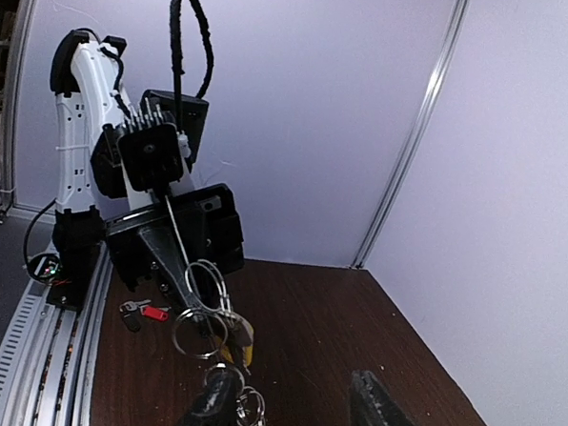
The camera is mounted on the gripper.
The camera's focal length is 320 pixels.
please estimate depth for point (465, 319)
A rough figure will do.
61 cm
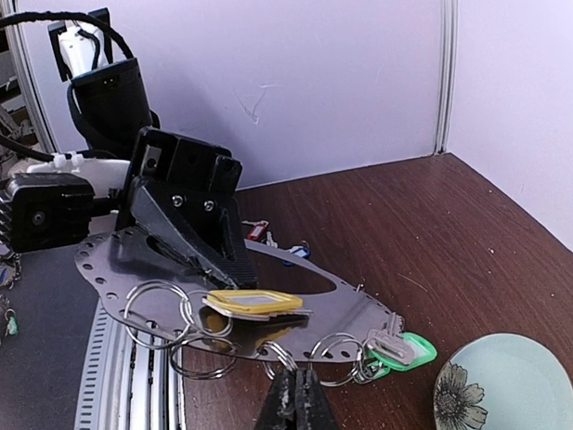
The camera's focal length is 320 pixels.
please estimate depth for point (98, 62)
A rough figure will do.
30 cm
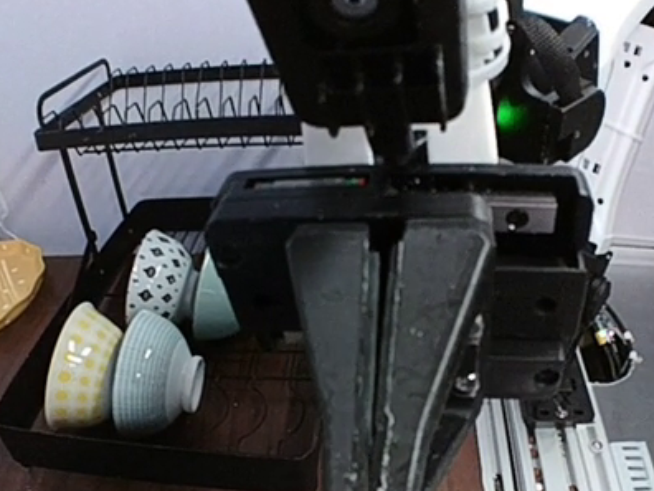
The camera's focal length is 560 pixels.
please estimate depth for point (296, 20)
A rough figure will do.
9 cm
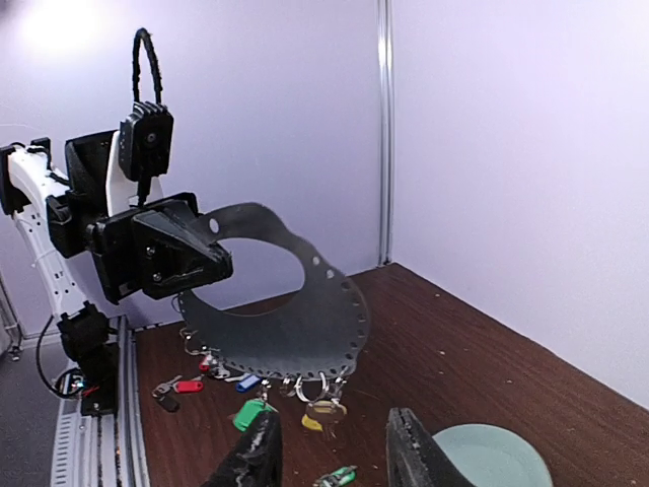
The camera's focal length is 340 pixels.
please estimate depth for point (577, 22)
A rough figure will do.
38 cm
